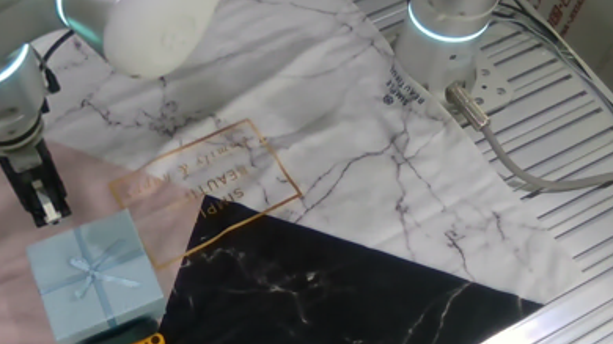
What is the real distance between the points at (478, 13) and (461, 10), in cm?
3.0
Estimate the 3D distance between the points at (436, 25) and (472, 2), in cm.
6.9
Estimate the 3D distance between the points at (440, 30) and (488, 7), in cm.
7.3
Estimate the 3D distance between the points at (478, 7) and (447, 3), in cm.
4.5
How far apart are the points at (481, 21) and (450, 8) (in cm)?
6.3
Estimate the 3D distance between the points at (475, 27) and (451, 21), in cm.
4.4
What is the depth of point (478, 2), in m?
1.015
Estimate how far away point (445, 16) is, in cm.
104.4
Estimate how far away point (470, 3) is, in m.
1.016
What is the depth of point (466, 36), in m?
1.079
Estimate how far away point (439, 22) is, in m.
1.059
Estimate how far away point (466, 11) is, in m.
1.029
